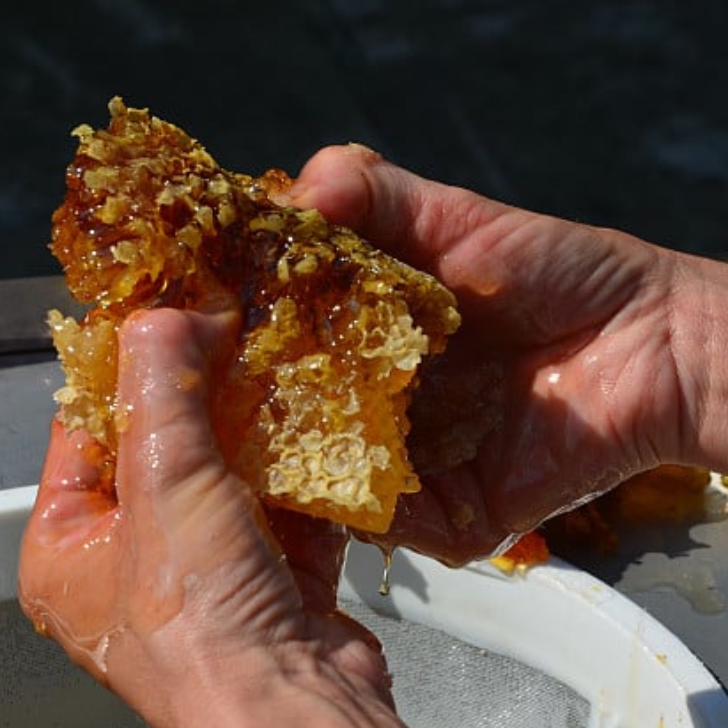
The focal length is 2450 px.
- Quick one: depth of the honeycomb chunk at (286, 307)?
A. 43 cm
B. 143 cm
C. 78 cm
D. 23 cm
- C.
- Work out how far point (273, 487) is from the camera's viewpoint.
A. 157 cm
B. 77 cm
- B.
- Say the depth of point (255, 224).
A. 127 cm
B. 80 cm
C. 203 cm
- B.
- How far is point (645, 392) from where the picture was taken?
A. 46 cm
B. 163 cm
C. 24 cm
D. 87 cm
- D.
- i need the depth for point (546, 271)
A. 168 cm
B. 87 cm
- B.
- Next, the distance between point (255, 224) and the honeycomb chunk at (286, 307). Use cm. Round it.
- 3 cm
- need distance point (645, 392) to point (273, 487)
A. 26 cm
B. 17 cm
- B.
